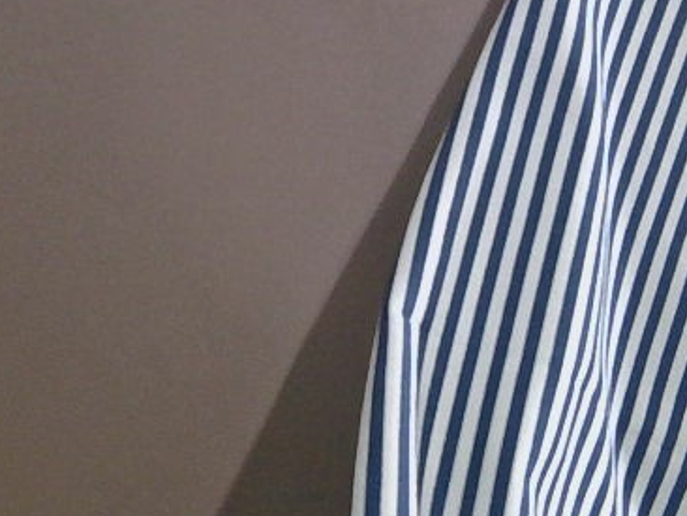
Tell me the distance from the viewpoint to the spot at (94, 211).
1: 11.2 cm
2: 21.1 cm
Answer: 2
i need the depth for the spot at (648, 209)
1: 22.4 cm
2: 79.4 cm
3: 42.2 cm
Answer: 1
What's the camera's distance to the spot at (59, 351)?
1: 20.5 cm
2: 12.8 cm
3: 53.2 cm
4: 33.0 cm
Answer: 1
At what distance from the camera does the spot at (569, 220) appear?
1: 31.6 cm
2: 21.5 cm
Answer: 2
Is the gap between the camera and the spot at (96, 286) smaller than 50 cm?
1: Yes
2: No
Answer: 1
